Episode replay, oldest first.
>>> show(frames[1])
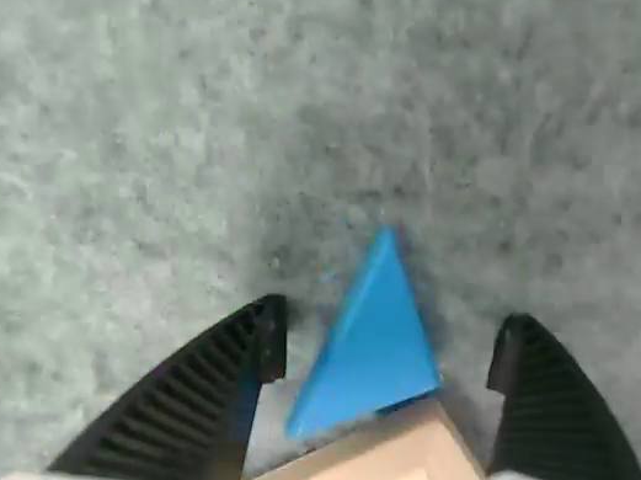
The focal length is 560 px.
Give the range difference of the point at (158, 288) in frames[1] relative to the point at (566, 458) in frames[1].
Approximately 1.9 inches

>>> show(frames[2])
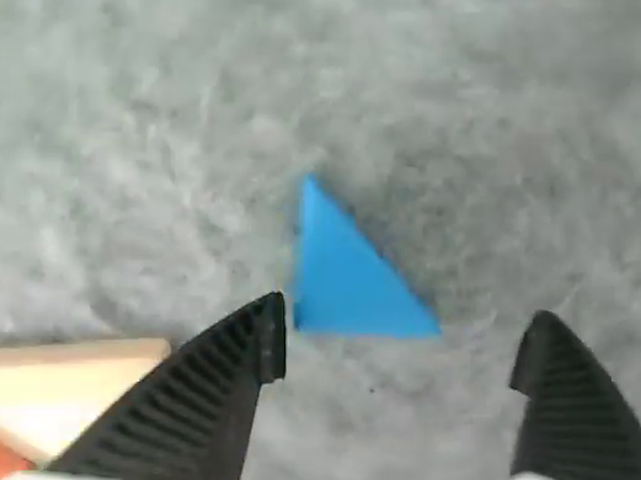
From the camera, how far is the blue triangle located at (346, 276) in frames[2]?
Approximately 5.3 inches

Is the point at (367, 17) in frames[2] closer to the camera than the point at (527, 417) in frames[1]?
No

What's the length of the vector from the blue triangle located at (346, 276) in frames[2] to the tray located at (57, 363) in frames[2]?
Approximately 2.9 inches

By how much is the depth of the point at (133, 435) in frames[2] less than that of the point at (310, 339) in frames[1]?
1.9 inches

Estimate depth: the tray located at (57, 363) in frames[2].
Approximately 5.4 inches

